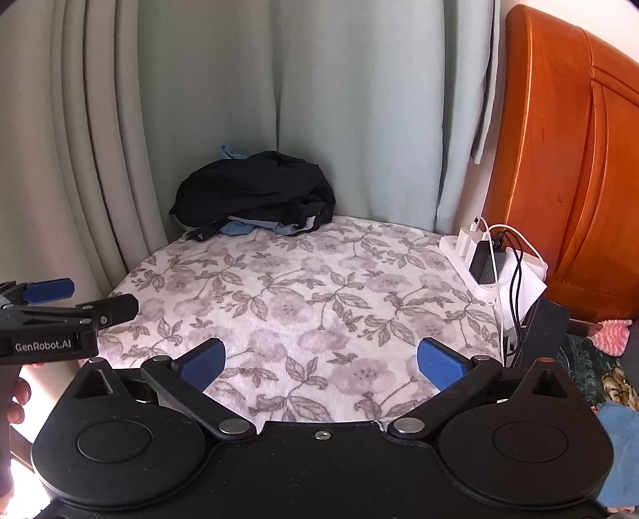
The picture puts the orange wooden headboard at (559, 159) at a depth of 15 inches.
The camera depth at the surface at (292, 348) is 15 inches.
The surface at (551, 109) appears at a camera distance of 13 inches.
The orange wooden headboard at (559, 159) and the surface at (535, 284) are 9 inches apart.
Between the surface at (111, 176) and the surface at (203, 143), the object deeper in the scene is the surface at (203, 143).
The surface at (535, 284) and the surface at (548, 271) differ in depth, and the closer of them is the surface at (535, 284).
